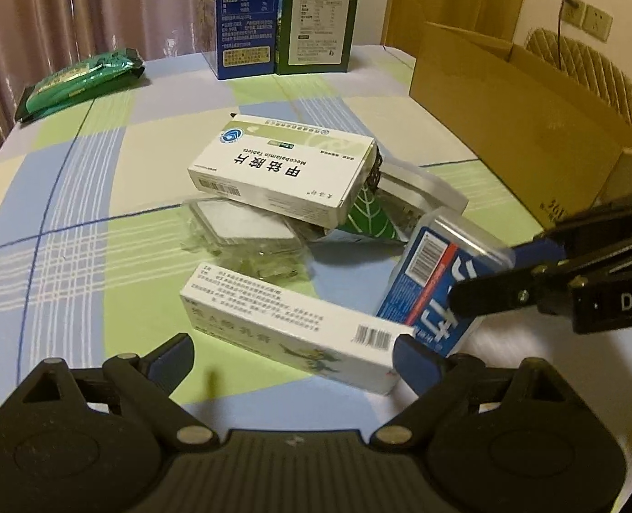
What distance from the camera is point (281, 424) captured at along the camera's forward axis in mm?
170

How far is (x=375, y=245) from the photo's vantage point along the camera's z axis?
26.7 centimetres

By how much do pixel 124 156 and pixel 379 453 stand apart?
0.366 m

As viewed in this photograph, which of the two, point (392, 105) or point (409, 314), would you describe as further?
point (392, 105)

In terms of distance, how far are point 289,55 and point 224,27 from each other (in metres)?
0.113

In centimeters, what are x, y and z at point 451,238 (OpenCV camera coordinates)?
(6.6, -0.9, 15.7)

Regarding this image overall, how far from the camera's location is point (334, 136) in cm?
23.5

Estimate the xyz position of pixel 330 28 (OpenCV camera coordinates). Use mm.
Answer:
(28, -359, 450)

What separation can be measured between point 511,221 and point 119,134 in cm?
45.2

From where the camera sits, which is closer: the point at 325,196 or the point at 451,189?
the point at 325,196

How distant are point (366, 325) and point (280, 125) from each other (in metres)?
0.165

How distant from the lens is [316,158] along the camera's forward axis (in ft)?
0.734

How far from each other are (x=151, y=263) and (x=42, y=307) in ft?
0.315

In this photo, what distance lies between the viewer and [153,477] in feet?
0.146

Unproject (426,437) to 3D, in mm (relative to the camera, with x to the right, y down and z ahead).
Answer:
(24, 38, 62)

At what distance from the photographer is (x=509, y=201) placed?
336mm

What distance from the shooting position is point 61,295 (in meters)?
0.200

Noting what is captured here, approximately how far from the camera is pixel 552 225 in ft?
0.976

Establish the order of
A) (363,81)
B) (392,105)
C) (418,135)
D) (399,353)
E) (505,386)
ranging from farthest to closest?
(363,81)
(392,105)
(418,135)
(399,353)
(505,386)

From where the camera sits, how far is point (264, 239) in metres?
0.213

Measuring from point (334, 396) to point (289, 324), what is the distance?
5.3 cm

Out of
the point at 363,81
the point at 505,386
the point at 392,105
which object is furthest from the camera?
the point at 363,81
